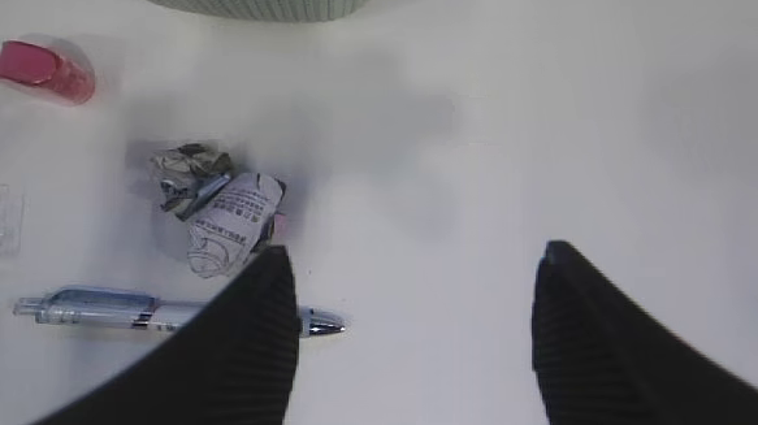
Prompt: Should you shift left or right to be lined up with the pen located at <156, 311>?
A: left B: right
Response: A

Prompt: in my own camera frame should I move up or down so I'm pointing straight at the pen located at <156, 311>
A: down B: up
Response: A

Prompt: After a 6 cm push forward along its pointing axis, is the end effector still shy of the pen located at <156, 311>?
A: No B: Yes
Response: B

